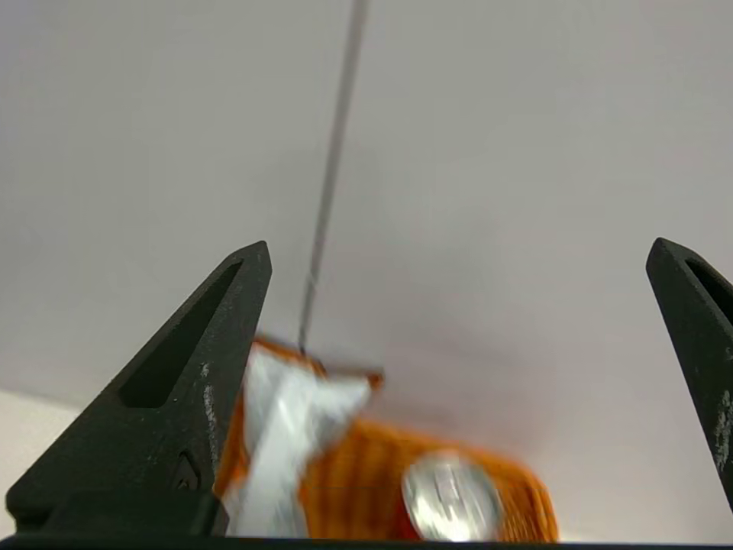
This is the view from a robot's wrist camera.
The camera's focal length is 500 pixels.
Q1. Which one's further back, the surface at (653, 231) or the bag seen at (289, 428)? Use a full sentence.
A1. In this photo, of the surface at (653, 231) and the bag seen at (289, 428), the more distant one is the bag seen at (289, 428).

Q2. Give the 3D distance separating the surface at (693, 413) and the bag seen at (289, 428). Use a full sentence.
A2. The segment joining the surface at (693, 413) and the bag seen at (289, 428) has a length of 27.7 cm.

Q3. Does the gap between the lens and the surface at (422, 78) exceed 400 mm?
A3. No.

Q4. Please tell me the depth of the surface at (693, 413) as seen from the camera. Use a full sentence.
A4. From where the picture was taken, the surface at (693, 413) is about 32.5 cm away.

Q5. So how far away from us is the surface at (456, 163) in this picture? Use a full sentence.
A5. From the viewpoint of this photo, the surface at (456, 163) is 26.5 cm away.

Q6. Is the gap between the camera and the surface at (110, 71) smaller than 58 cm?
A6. Yes.

